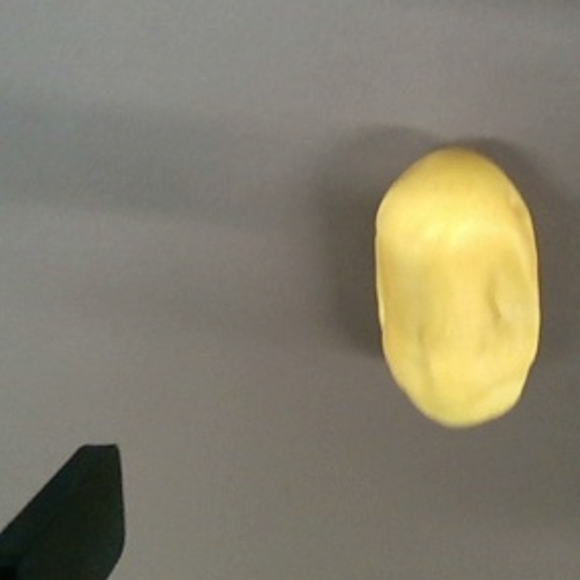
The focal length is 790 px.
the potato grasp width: 1.8 inches
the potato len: 3.2 inches
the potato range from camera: 8.2 inches
